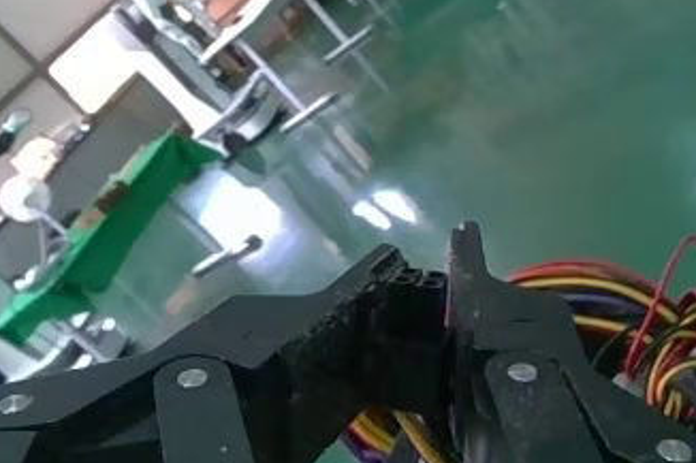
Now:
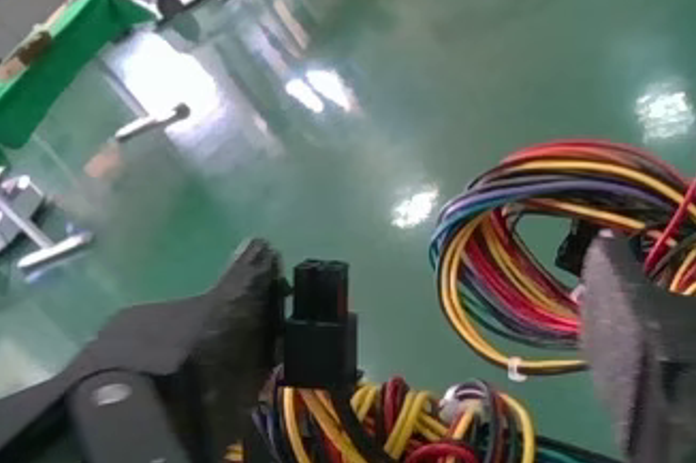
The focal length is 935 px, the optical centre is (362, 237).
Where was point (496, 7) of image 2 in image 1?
[546, 113]
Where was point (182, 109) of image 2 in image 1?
[254, 241]
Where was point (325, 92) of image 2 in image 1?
[391, 210]
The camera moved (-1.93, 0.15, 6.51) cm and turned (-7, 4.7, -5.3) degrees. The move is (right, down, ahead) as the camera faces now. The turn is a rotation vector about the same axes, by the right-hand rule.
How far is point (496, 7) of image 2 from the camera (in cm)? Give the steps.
Match in image 1: (546, 113)
Lens distortion: small
Without the rotation = (546, 113) rotated by (7, -4.7, 5.3) degrees = (487, 11)
Parallax in x = 487 - 496 = -9 px, too small to triangulate
Estimated depth: about 297.7 cm
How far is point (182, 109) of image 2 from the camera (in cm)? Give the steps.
Match in image 1: (254, 241)
Lens distortion: small
Without the rotation = (254, 241) rotated by (7, -4.7, 5.3) degrees = (180, 112)
Parallax in y = 112 - 109 = 3 px, too small to triangulate
Estimated depth: about 413.8 cm
